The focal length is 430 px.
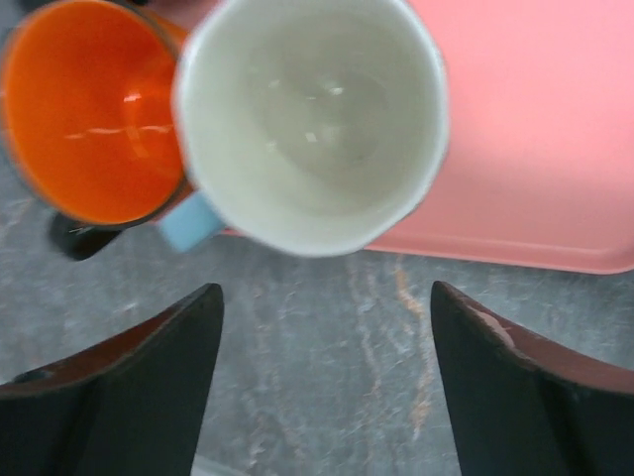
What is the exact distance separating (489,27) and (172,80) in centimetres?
16.9

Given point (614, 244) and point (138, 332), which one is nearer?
point (138, 332)

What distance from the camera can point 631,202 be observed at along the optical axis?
0.213 meters

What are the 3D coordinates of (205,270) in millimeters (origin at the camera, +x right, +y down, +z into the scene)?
(-72, 21, 278)

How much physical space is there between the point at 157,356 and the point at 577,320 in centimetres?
23.5

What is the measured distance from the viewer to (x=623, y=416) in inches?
1.99

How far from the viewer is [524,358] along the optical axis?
0.082m

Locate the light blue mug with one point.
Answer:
(311, 119)

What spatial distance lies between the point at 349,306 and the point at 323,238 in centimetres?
13.2

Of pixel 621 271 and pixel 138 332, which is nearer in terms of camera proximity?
pixel 138 332

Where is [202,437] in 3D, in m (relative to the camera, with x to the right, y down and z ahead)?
(-0.085, 0.148, 0.319)

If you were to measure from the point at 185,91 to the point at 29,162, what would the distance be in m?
0.097

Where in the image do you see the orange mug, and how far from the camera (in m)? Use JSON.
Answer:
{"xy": [87, 109], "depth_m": 0.217}

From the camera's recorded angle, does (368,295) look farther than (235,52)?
Yes

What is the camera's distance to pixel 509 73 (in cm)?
20.9

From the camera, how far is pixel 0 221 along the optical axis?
30.1 cm

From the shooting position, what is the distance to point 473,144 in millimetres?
222

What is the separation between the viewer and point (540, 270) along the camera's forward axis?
235mm

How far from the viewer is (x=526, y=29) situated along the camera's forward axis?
0.663 feet
